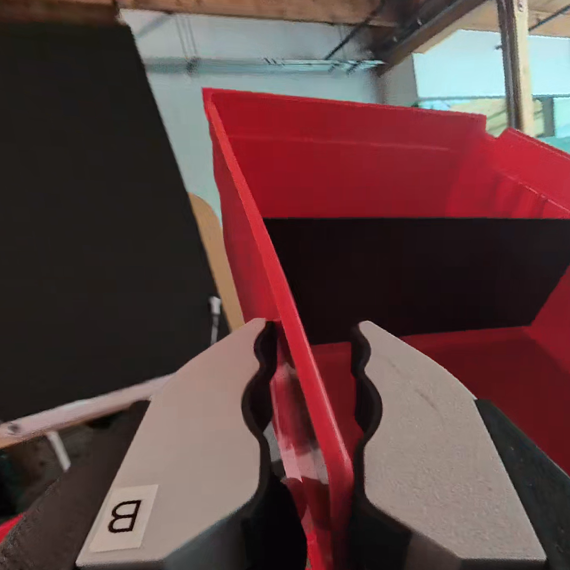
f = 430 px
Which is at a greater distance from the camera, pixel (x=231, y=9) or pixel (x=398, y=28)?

pixel (x=398, y=28)

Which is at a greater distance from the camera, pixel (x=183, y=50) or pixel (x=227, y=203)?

pixel (x=183, y=50)

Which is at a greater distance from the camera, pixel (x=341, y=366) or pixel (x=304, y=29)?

pixel (x=304, y=29)

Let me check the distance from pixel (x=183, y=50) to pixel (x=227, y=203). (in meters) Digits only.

5.22

